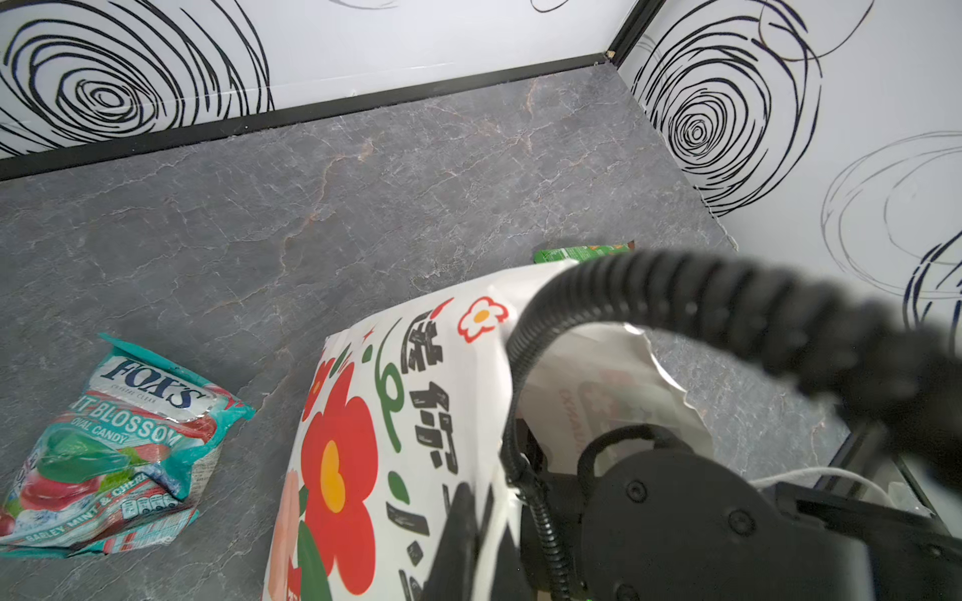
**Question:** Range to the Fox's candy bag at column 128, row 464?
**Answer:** 9.1 inches

